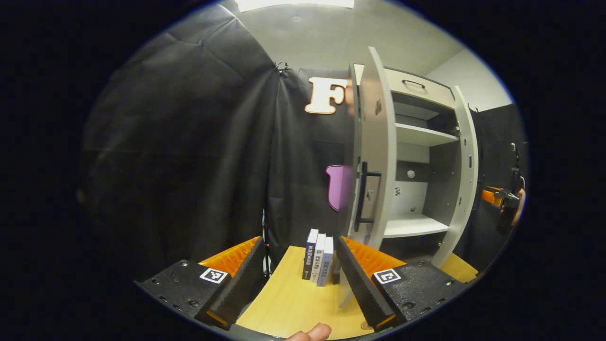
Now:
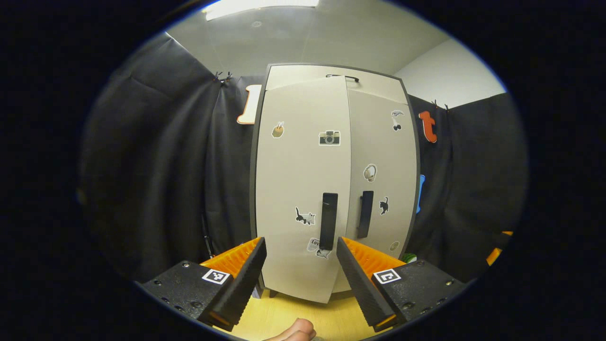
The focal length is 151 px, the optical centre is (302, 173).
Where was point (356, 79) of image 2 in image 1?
[422, 86]
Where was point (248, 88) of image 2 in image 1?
[311, 80]
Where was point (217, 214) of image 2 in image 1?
[279, 201]
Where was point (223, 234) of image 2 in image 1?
[282, 223]
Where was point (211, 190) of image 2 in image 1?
[276, 175]
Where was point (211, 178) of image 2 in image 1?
[277, 164]
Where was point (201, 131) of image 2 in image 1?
[268, 117]
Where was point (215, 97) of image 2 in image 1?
[276, 85]
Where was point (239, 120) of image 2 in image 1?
[308, 109]
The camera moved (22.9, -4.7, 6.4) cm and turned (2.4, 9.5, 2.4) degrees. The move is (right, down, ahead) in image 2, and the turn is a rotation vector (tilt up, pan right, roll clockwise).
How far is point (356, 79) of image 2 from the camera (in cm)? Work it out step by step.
In image 1: (422, 86)
Lens distortion: too large to triangulate
Depth by eye ≈ 39.7 cm
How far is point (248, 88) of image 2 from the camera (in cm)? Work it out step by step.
In image 1: (311, 80)
Lens distortion: too large to triangulate
Depth by eye ≈ 74.0 cm
